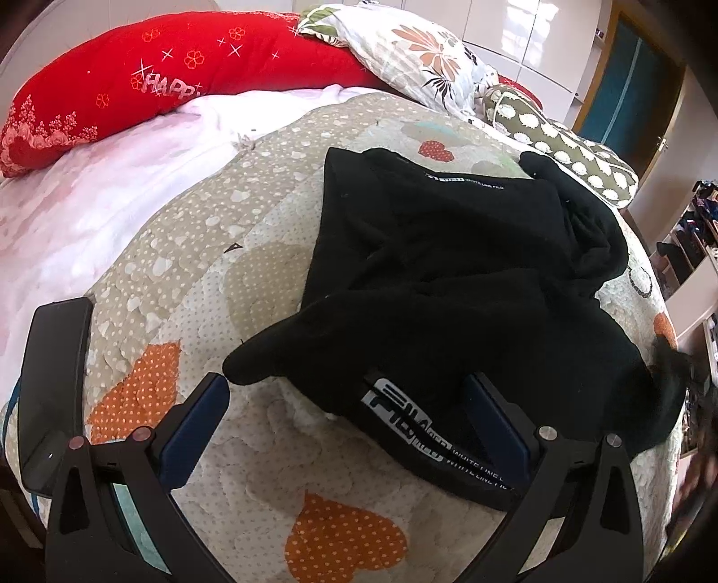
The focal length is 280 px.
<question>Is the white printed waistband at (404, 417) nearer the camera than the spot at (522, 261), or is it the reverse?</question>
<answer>white printed waistband at (404, 417)</answer>
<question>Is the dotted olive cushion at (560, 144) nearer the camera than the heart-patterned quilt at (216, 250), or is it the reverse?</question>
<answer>heart-patterned quilt</answer>
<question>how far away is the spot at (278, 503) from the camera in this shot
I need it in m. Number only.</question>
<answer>0.104</answer>
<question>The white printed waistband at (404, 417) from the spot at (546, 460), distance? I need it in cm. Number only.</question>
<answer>6.8</answer>
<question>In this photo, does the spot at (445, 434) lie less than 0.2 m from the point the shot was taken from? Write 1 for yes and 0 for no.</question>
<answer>1</answer>
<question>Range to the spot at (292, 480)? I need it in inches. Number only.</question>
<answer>4.4</answer>
